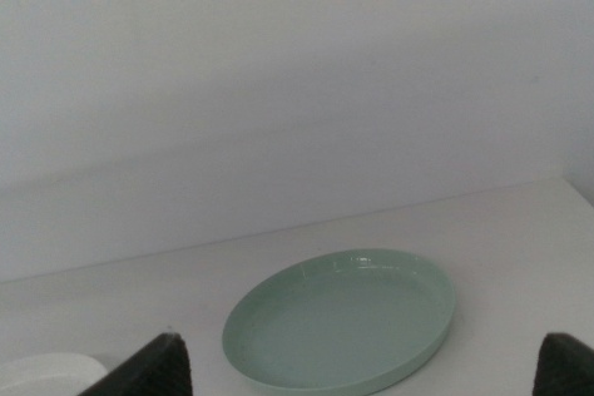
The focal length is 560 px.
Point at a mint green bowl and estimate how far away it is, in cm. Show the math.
Pixel: (345, 318)
Edges: (226, 355), (456, 297)
Apparent span = sqrt((456 - 226)^2 + (355 - 297)^2) = 237 px
Real span ≈ 18.0 cm
Distance from the camera = focal length * real span / apparent span = 560 * 18.0 / 237 = 42.5 cm
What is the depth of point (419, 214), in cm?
62.2
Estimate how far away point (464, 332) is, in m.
0.417
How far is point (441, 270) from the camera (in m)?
0.463
